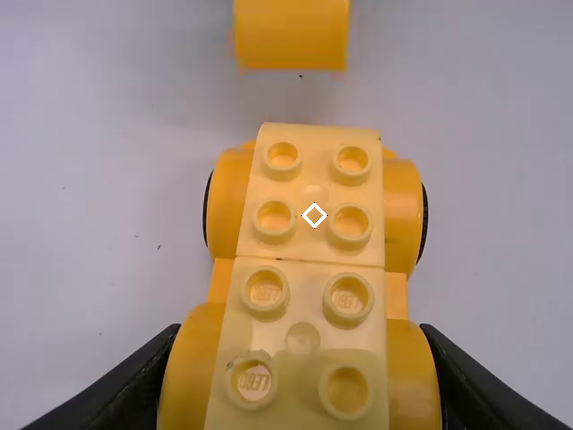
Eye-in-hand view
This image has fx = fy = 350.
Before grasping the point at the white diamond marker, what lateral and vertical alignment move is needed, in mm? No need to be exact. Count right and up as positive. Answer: (+4, +39)
